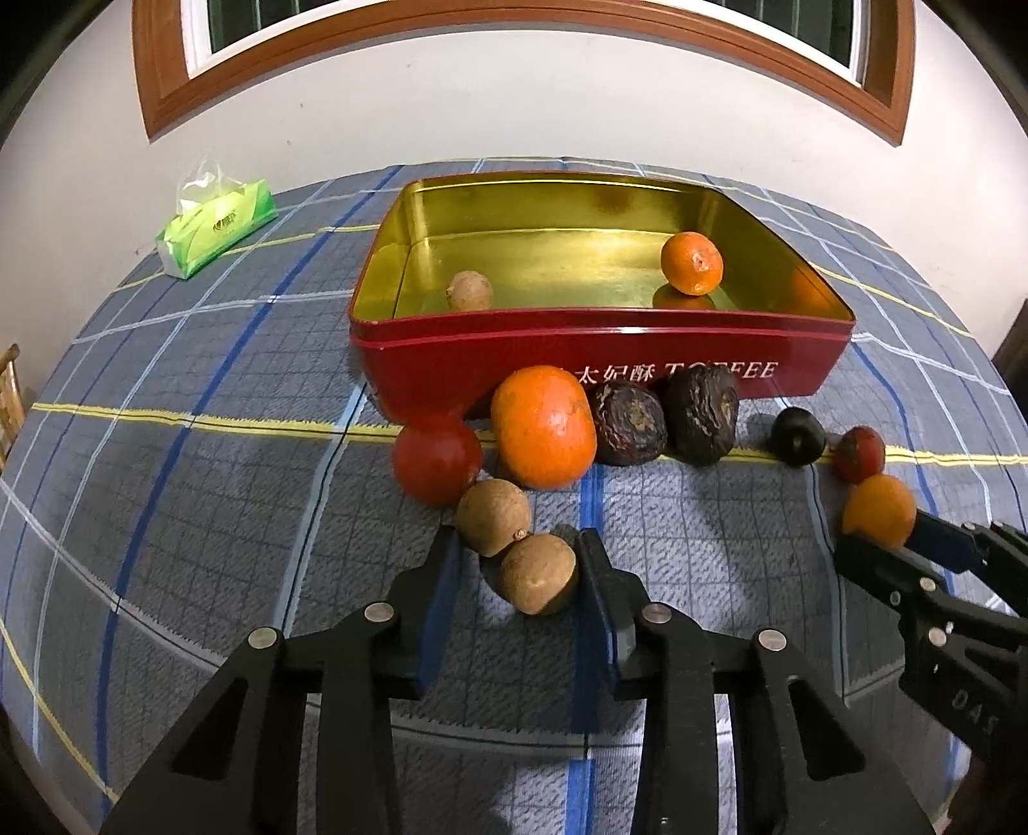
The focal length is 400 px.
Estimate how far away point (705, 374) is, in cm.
13.5
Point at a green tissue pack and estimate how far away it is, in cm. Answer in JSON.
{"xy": [219, 210], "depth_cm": 27.3}
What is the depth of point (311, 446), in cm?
15.4
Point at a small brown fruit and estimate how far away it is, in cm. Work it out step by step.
Pixel: (494, 511)
Opposite edges: (460, 533), (525, 495)
Size in the image = sqrt((525 - 460)**2 + (533 - 495)**2) = 75 px
Physical size ~ 2.3 cm
Depth = focal length * physical size / size in the image = 400 * 2.3 / 75 = 12.3 cm
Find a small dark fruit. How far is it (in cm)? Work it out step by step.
Pixel: (626, 413)
Opposite edges: (624, 382), (634, 465)
Size in the image = sqrt((634 - 624)**2 + (465 - 382)**2) = 84 px
Physical size ~ 3.0 cm
Depth = focal length * physical size / size in the image = 400 * 3.0 / 84 = 14.3 cm
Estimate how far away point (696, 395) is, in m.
0.13
